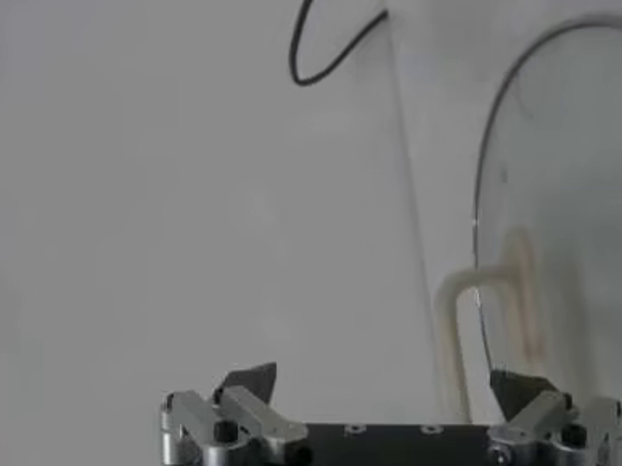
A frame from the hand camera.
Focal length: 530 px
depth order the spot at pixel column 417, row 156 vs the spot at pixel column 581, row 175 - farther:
spot at pixel column 417, row 156
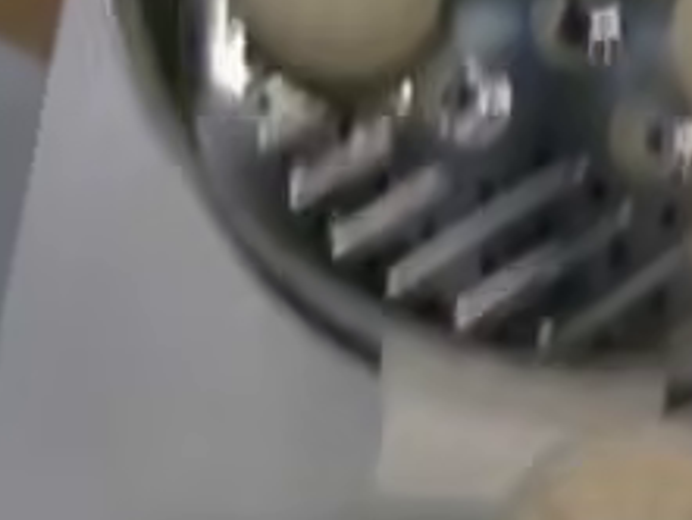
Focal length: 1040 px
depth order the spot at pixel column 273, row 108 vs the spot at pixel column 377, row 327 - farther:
spot at pixel column 273, row 108
